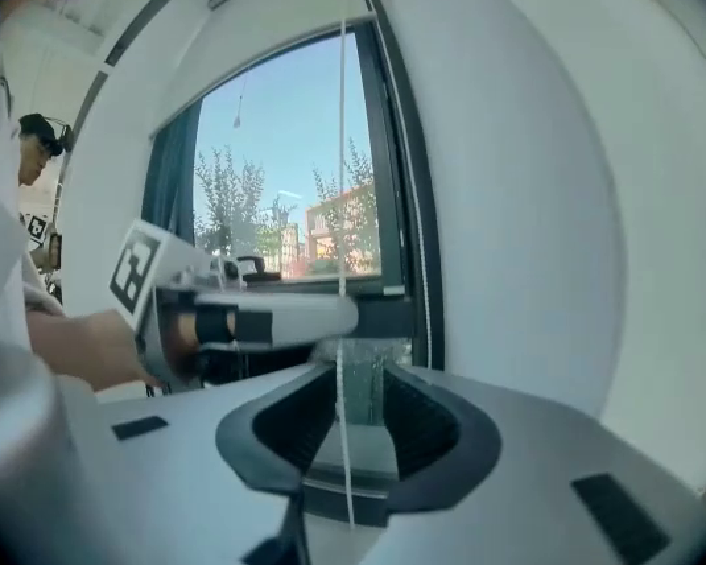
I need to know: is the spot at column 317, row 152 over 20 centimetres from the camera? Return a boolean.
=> true
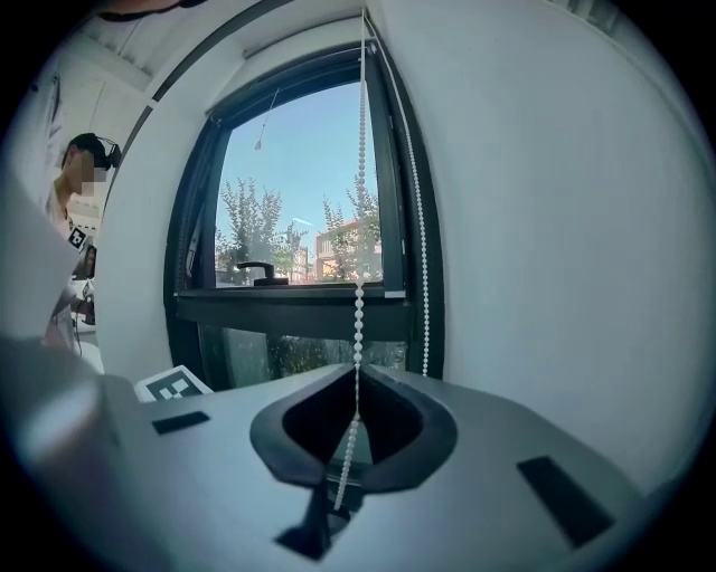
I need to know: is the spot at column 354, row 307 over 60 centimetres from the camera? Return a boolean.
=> false
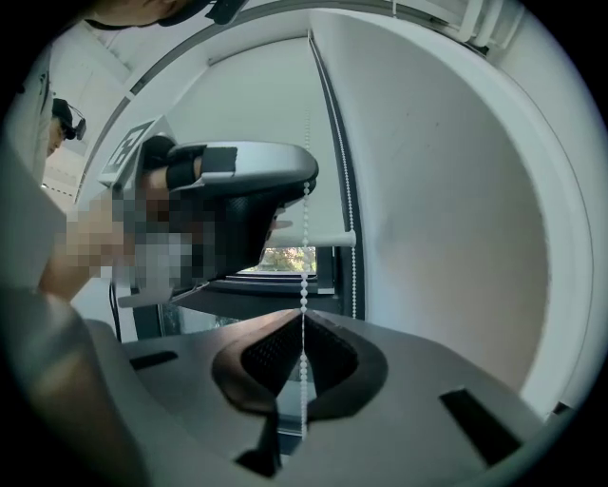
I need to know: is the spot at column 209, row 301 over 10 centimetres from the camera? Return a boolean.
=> true
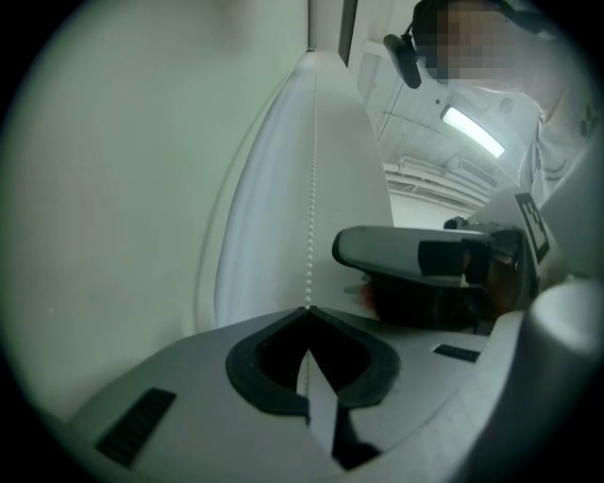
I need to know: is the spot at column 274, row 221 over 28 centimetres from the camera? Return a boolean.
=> false
